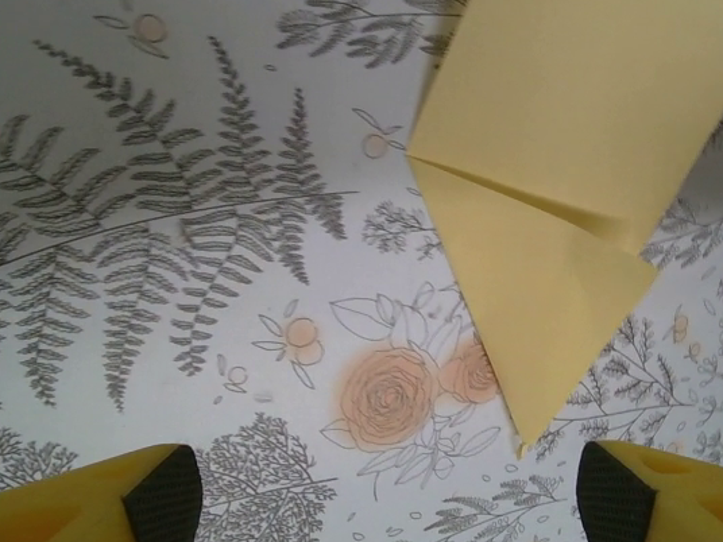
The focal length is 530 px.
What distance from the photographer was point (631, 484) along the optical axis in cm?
7.4

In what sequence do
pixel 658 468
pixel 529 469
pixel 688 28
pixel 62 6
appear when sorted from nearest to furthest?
pixel 658 468, pixel 62 6, pixel 688 28, pixel 529 469

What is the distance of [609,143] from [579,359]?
0.081 meters

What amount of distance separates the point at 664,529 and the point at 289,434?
13.3 cm

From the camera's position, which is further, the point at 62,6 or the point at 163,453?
the point at 62,6

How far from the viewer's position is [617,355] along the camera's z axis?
0.787ft

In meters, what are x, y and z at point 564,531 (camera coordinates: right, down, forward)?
(0.097, 0.125, 0.246)

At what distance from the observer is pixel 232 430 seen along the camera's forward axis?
0.568ft

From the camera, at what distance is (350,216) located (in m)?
0.177

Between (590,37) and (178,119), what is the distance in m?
0.135

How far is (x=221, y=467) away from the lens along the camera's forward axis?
6.84 inches

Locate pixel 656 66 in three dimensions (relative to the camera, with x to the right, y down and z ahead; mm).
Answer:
(100, -69, 173)

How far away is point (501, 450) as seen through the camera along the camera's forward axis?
0.725 ft

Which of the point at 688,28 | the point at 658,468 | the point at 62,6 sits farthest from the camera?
the point at 688,28

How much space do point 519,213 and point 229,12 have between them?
11.5 cm

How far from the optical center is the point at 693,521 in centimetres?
6.1

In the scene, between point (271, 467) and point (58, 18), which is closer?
point (58, 18)

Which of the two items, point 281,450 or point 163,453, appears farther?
point 281,450

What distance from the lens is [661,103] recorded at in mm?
178

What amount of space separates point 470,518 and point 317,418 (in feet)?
0.292

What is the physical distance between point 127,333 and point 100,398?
0.021m

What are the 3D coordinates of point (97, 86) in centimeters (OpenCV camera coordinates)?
(-7.1, -4.9, 14.3)

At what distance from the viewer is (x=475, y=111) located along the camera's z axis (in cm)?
18.3
